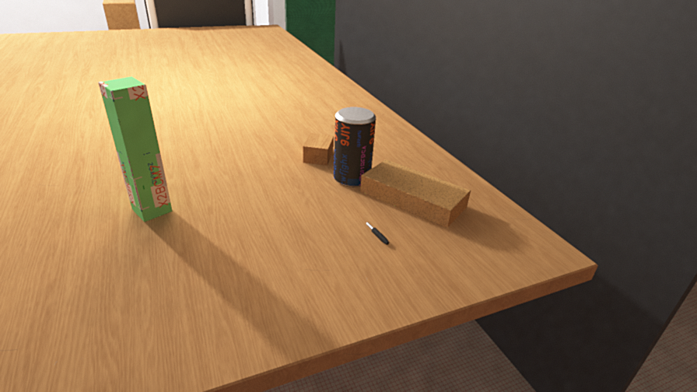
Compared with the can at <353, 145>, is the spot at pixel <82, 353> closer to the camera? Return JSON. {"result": true}
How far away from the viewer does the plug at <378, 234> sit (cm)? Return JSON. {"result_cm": 61.5}
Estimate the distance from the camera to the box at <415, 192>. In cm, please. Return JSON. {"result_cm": 66.8}
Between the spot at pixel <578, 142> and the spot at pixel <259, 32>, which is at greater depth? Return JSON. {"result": "spot at pixel <259, 32>"}
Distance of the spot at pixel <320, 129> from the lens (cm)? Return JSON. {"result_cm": 93.5}
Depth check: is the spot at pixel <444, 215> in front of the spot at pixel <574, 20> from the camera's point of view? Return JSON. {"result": true}
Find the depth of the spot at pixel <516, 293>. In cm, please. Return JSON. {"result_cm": 54.5}
